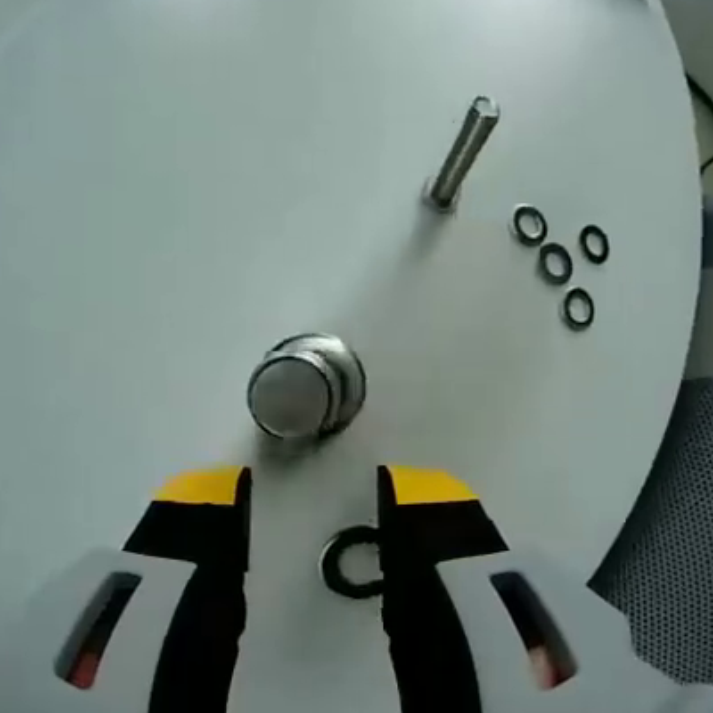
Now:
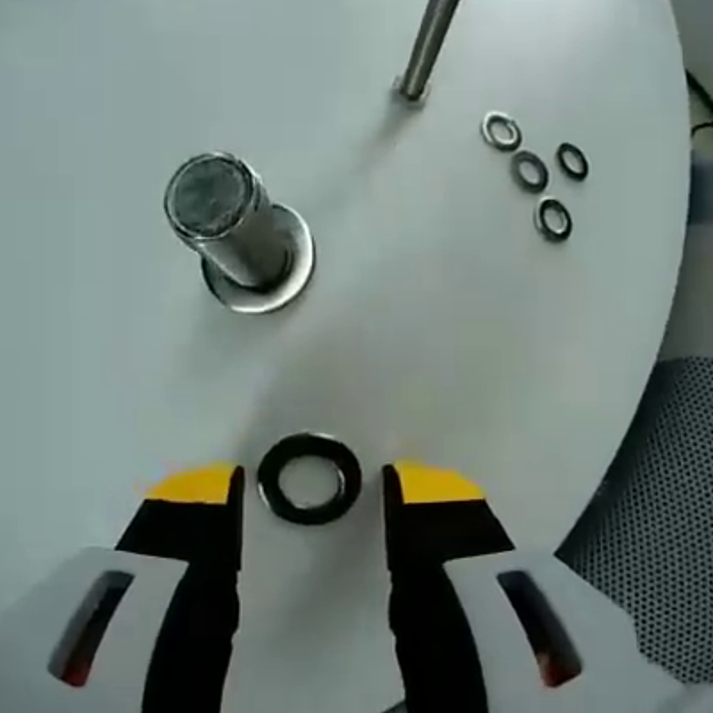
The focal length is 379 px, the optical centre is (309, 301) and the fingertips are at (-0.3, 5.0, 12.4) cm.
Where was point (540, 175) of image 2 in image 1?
[565, 266]
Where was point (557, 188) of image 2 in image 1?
[580, 275]
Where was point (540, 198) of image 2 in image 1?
[566, 289]
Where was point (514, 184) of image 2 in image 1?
[540, 278]
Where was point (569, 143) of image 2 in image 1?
[591, 225]
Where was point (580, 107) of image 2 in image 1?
[594, 169]
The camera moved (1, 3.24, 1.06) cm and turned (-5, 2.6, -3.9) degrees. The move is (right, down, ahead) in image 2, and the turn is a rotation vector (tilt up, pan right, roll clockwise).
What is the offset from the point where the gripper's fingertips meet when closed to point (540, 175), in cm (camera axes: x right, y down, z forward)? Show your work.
Same point in image 1: (565, 266)
Lens distortion: too large to triangulate
Depth by eye ≈ 13.5 cm
Right of the camera ≈ 10.0 cm
Down from the camera ≈ -5.5 cm
From the fingertips = (right, down, depth) − fingertips = (10.0, -5.5, 13.5) − (-0.3, 5.0, 12.4) = (10.3, -10.5, 1.1) cm
Between the fingers? no
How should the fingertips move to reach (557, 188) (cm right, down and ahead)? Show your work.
Same point in image 1: (580, 275)
Lens distortion: too large to triangulate
Depth by eye ≈ 13.5 cm
Right of the camera ≈ 10.8 cm
Down from the camera ≈ -5.0 cm
From the fingertips = (right, down, depth) − fingertips = (10.8, -5.0, 13.5) − (-0.3, 5.0, 12.4) = (11.1, -10.0, 1.1) cm
Between the fingers? no
